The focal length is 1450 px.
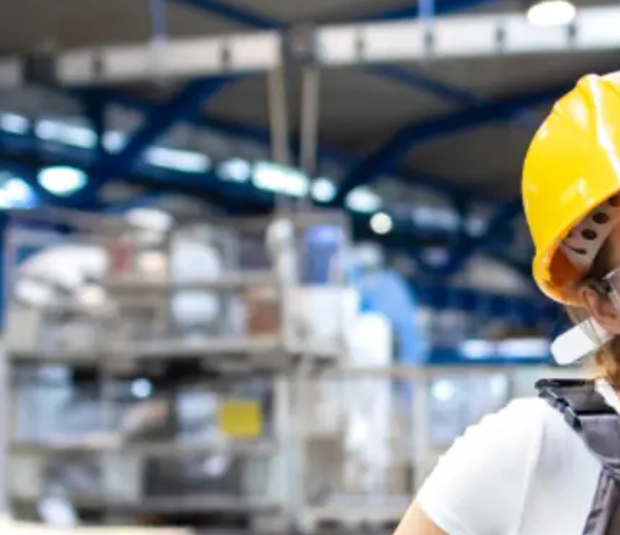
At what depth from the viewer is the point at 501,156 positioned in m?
15.9

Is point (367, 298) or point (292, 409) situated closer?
point (292, 409)

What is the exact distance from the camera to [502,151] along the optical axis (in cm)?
1571

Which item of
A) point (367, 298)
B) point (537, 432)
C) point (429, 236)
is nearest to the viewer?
point (537, 432)

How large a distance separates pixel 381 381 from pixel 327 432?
54cm

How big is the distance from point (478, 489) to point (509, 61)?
36.4ft

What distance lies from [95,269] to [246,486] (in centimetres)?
134

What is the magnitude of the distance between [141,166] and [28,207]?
1642 mm

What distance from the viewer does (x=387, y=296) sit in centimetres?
1023

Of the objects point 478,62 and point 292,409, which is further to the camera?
point 478,62

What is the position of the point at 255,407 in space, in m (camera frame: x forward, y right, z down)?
(6.86, -0.26, 0.66)

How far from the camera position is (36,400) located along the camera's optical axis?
23.7 ft

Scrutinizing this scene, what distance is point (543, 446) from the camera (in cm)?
144

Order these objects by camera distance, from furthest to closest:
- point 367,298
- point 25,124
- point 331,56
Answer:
point 25,124 → point 367,298 → point 331,56

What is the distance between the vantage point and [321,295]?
715 cm

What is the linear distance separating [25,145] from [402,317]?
366cm

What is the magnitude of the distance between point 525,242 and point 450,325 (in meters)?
1.41

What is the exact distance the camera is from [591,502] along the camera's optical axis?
142 cm

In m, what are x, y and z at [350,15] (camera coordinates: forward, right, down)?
(10.72, 0.30, -1.85)

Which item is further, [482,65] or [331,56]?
[482,65]

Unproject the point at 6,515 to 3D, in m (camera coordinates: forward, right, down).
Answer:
(7.16, -1.50, 1.22)

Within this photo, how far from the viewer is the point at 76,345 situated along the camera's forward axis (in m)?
7.04

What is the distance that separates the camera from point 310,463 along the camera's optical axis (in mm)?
7084
